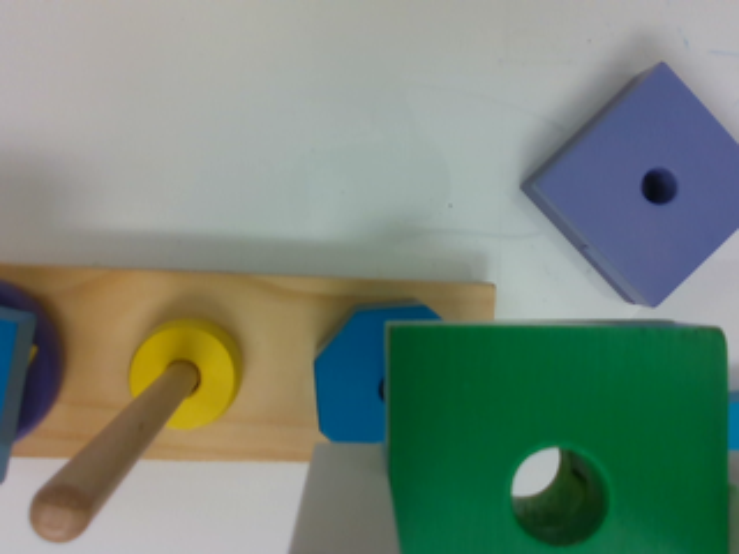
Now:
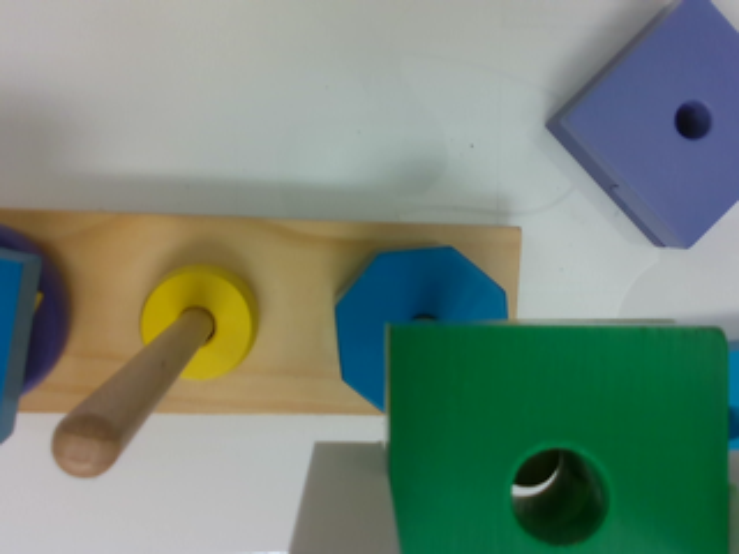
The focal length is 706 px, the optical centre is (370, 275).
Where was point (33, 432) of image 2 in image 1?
[25, 477]
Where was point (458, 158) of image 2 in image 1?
[437, 217]
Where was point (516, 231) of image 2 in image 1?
[490, 288]
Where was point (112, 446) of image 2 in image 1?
[83, 515]
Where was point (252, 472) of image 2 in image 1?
[236, 517]
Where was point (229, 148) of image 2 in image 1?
[219, 207]
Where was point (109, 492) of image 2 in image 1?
[98, 535]
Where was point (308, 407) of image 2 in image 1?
[289, 456]
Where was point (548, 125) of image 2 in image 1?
[522, 187]
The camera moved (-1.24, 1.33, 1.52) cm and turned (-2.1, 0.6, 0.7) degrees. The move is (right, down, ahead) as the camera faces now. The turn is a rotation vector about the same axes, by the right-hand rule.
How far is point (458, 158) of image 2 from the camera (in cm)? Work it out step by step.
Match in image 1: (437, 217)
Lens distortion: small
Without the rotation = (437, 217) rotated by (2.1, -0.6, -0.7) degrees = (429, 190)
Disparity in y = 190 - 158 = 32 px
Pixels from centre = 190 - 275 = -85 px
Depth = (focal length · move down - pixels from centre · move ahead) / disparity = (706 · 1.33 - (-85) · 1.52) / 32 = (938.98 - (-129.2)) / 32 = 1068.18 / 32 = 33.4 cm
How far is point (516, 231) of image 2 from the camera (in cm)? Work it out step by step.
Match in image 1: (490, 288)
Lens distortion: small
Without the rotation = (490, 288) rotated by (2.1, -0.6, -0.7) degrees = (482, 261)
Disparity in x = 482 - 516 = -34 px
Pixels from centre = 482 - 370 = 112 px
Depth = (focal length · move right - pixels from centre · move ahead) / disparity = (706 · (-1.24) - 112 · 1.52) / (-34) = (-875.44 - 170.24) / (-34) = -1045.68 / (-34) = 30.8 cm
